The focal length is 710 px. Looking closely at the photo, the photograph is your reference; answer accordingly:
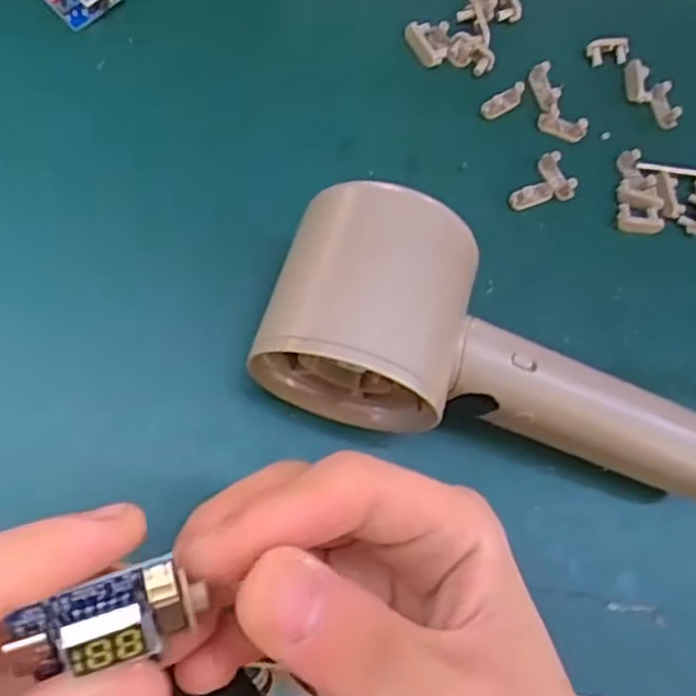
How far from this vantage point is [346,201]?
0.210 meters

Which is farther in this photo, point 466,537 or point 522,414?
point 522,414

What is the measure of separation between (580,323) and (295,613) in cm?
17.8

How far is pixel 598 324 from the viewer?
0.890ft

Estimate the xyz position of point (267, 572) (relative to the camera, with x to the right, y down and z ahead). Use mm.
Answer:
(-15, 41, 129)

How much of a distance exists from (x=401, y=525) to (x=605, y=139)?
0.198 meters

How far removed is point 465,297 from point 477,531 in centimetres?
7.3

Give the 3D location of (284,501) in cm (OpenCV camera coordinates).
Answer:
(-1.3, 3.1, 14.4)

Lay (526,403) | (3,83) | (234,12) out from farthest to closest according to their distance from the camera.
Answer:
(234,12), (3,83), (526,403)

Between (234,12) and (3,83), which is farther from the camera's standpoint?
(234,12)

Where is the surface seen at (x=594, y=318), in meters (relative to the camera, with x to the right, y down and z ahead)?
(0.094, -0.011, 0.271)

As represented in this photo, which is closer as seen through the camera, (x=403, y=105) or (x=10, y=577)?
(x=10, y=577)

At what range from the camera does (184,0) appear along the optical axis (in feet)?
0.858

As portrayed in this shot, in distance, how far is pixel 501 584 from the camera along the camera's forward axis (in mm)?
172

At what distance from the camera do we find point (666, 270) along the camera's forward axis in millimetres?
282

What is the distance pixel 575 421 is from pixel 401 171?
11.2 cm

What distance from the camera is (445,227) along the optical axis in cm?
21.1

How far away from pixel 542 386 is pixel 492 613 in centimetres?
7.2

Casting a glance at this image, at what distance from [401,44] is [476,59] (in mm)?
30

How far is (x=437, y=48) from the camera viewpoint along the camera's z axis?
279 millimetres

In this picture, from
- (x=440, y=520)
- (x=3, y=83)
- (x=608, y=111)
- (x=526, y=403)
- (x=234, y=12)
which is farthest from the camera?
(x=608, y=111)

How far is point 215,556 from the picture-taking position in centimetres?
13.2

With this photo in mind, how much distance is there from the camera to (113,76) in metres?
0.249
